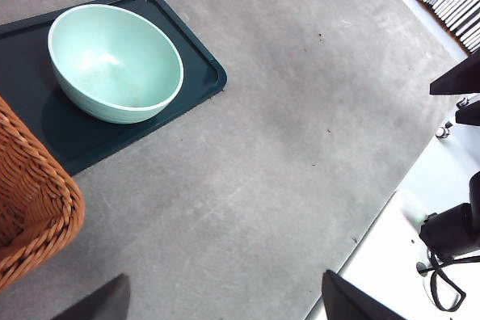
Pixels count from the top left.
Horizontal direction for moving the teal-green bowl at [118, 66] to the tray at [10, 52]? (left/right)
Left.

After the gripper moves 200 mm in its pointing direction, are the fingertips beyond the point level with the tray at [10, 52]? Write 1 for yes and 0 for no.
0

